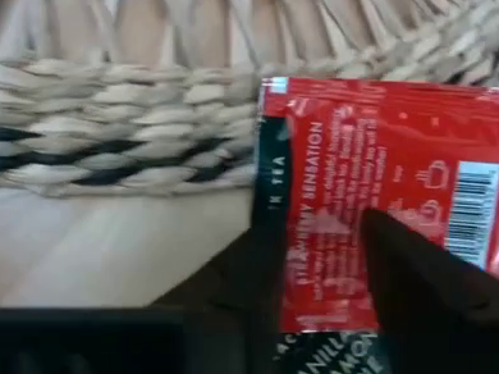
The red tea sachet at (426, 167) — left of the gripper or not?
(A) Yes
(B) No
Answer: (B)
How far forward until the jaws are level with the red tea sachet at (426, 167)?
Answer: 1.1 centimetres.
